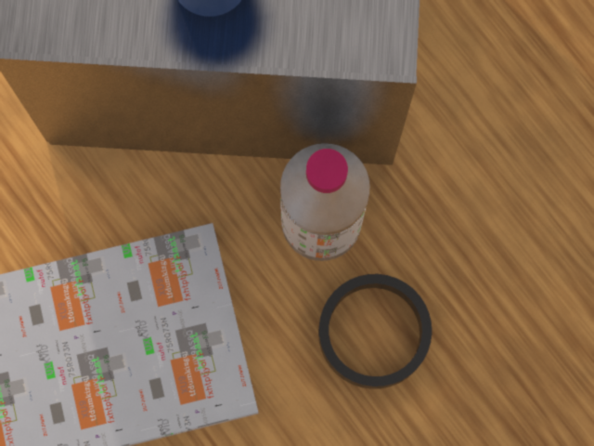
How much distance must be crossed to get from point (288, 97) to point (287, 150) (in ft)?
0.509

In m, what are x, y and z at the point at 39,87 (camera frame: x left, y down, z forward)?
(0.190, -0.099, 1.038)

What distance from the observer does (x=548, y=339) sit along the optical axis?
46.07 inches

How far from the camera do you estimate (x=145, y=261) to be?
1.167 meters

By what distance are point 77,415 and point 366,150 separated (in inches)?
12.55

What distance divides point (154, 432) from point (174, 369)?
53 millimetres

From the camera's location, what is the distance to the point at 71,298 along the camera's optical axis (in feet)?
3.807

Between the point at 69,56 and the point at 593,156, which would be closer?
the point at 69,56

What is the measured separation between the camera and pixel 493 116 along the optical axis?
1.209 meters

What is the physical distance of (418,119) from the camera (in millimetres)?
1208

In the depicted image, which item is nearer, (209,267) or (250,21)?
(250,21)

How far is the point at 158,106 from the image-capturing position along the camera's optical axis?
1067mm

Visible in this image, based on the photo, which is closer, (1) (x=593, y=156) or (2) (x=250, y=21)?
(2) (x=250, y=21)

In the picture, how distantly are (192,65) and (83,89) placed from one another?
0.345 ft

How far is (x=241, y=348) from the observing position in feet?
3.782

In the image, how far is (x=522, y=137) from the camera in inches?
47.44

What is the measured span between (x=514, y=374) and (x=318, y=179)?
27.6 centimetres

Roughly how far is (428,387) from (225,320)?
0.176m

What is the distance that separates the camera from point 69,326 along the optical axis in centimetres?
115.6

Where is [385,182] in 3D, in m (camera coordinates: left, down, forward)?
(-0.075, -0.034, 1.197)

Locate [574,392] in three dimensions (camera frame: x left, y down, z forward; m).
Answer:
(-0.228, 0.140, 1.161)
